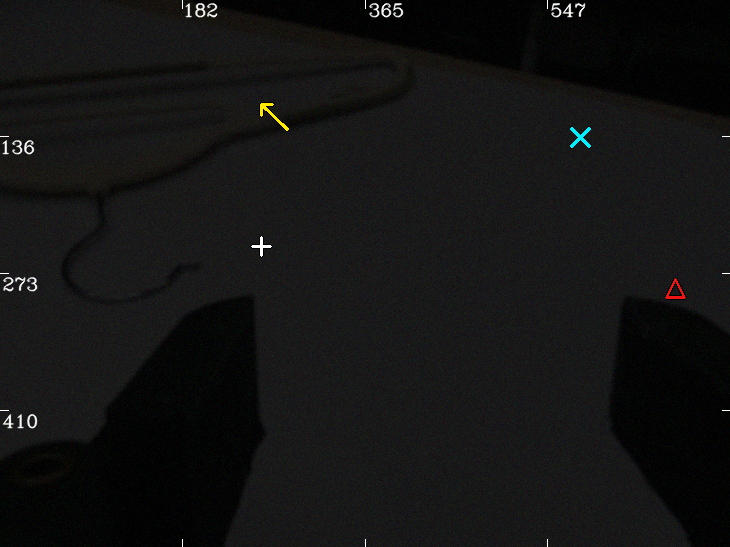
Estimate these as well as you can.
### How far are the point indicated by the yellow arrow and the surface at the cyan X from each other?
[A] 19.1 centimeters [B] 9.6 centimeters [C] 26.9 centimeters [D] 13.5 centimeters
[A] 19.1 centimeters

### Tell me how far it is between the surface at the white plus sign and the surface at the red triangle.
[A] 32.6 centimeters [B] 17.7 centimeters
[B] 17.7 centimeters

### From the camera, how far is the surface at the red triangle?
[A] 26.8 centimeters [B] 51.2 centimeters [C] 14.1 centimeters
[A] 26.8 centimeters

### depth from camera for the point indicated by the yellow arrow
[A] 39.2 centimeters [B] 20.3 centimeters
[A] 39.2 centimeters

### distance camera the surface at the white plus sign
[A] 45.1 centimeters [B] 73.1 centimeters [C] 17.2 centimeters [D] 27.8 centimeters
[D] 27.8 centimeters

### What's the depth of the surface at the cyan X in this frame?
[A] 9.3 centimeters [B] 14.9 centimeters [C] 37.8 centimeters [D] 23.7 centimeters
[C] 37.8 centimeters

